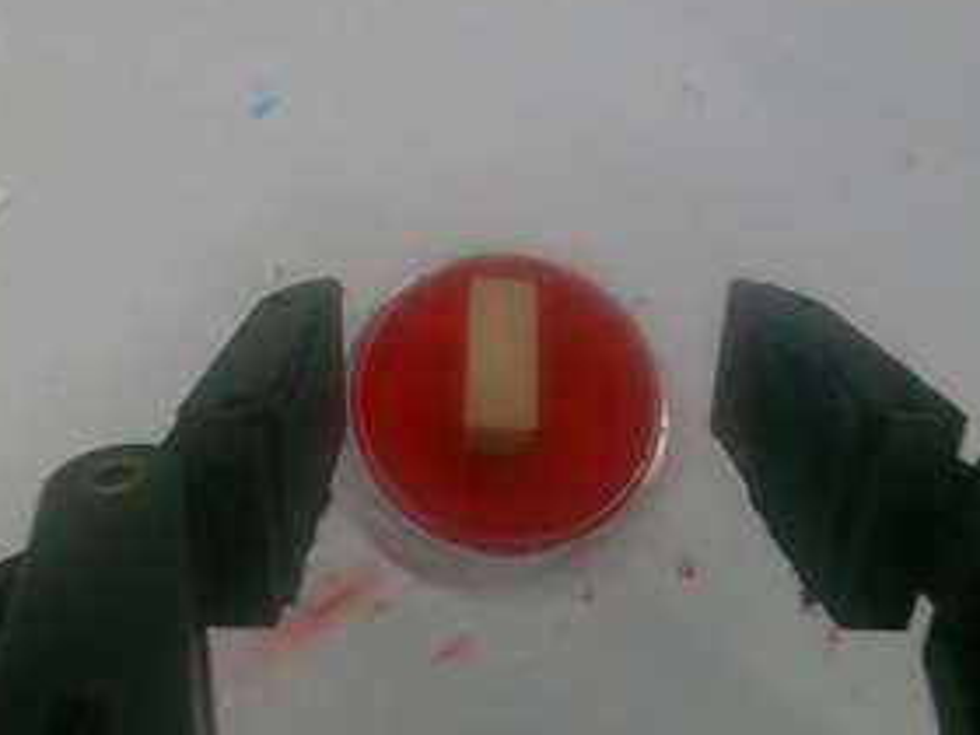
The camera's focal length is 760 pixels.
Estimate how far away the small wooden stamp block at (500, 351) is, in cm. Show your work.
Physical span ~ 3.8 cm
Endpoints: (500, 278), (500, 449)
Span in pixels = 449 - 278 = 171 px
Depth = focal length * physical span / span in pixels = 760 * 3.8 / 171 = 16.9 cm
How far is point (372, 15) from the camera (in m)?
0.257
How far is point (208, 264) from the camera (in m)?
0.211
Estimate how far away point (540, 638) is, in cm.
17.4
